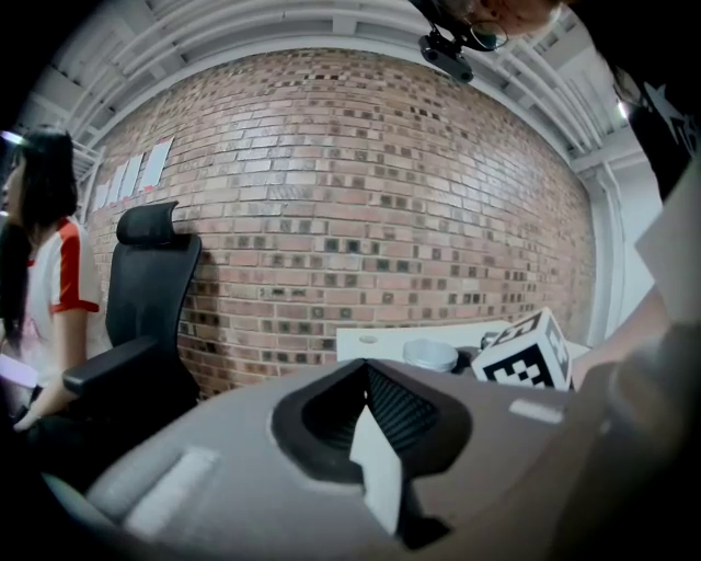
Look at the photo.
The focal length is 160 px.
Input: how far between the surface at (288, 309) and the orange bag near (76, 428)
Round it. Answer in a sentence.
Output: I don't see the orange bag anywhere in the frame.
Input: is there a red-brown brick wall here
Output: yes
